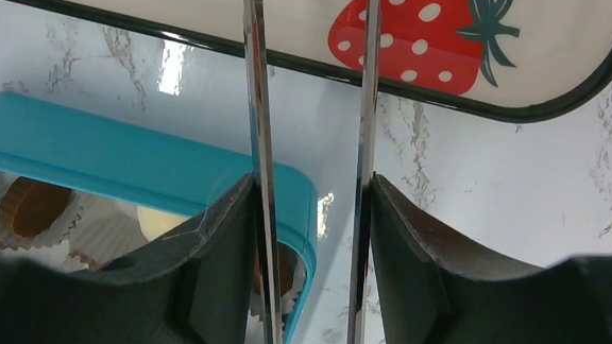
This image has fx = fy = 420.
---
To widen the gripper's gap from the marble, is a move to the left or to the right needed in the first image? left
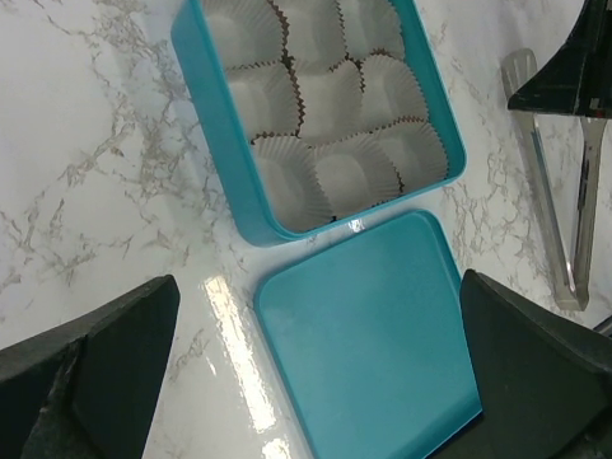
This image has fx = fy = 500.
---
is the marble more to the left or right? left
